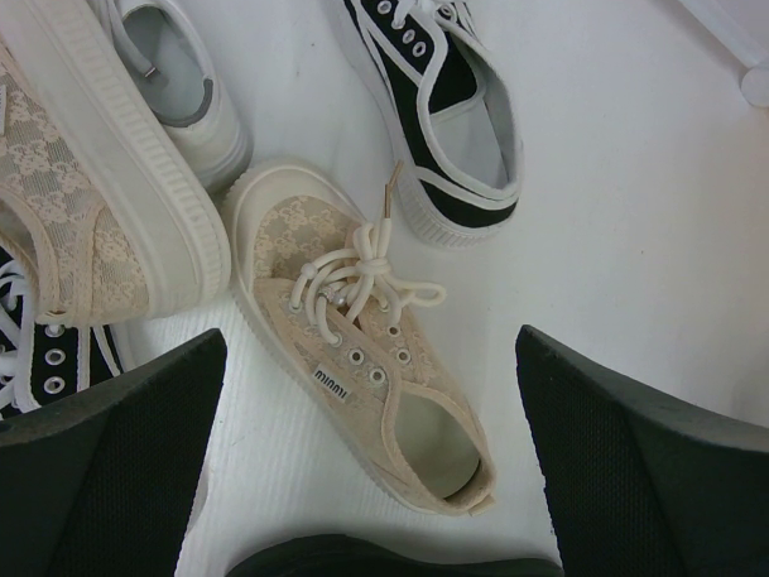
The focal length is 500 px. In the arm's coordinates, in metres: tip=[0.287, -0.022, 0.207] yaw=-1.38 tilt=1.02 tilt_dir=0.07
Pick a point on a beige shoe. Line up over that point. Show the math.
Beige shoe: at (323, 302)
Going straight down, the gripper lands at: (324, 338)
Gap right in the picture ≈ 0.000 m
Gap up in the picture ≈ 0.020 m
Picture right, in the arm's axes = (cos(yaw), sin(yaw)) = (cos(-1.38), sin(-1.38)) = (0.190, -0.982)
Picture up, in the arm's axes = (-sin(yaw), cos(yaw)) = (0.982, 0.190)
Move = gap right × picture right + gap up × picture up = 0.000 × (0.190, -0.982) + 0.020 × (0.982, 0.190) = (0.020, 0.004) m
Goal = tip + move = (0.287, -0.022) + (0.020, 0.004) = (0.307, -0.018) m
Length of the move = √(0.020² + 0.004²) = 0.02040 m
Lined up before moving (within 0.02 m)? 0.02040 ≥ 0.02, so no
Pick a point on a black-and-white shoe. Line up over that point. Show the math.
Black-and-white shoe: at (405, 28)
Going straight down, the gripper lands at: (324, 338)
Gap right in the picture ≈ 0.044 m
Gap up in the picture ≈ 0.181 m
Picture right, in the arm's axes = (cos(yaw), sin(yaw)) = (cos(-1.38), sin(-1.38)) = (0.190, -0.982)
Picture up, in the arm's axes = (-sin(yaw), cos(yaw)) = (0.982, 0.190)
Move = gap right × picture right + gap up × picture up = 0.044 × (0.190, -0.982) + 0.181 × (0.982, 0.190) = (0.186, -0.009) m
Goal = tip + move = (0.287, -0.022) + (0.186, -0.009) = (0.473, -0.031) m
Length of the move = √(0.186² + (-0.009)²) = 0.186 m
Lined up before moving (within 0.02 m)? 0.186 ≥ 0.02, so no
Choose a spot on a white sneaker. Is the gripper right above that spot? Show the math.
White sneaker: at (160, 49)
Going straight down, the gripper lands at: (324, 338)
Gap right in the picture ≈ -0.103 m
Gap up in the picture ≈ 0.180 m
Picture right, in the arm's axes = (cos(yaw), sin(yaw)) = (cos(-1.38), sin(-1.38)) = (0.190, -0.982)
Picture up, in the arm's axes = (-sin(yaw), cos(yaw)) = (0.982, 0.190)
Move = gap right × picture right + gap up × picture up = -0.103 × (0.190, -0.982) + 0.180 × (0.982, 0.190) = (0.157, 0.135) m
Goal = tip + move = (0.287, -0.022) + (0.157, 0.135) = (0.444, 0.113) m
Length of the move = √(0.157² + 0.135²) = 0.207 m
Lined up (within 0.02 m)? 0.207 ≥ 0.02, so no
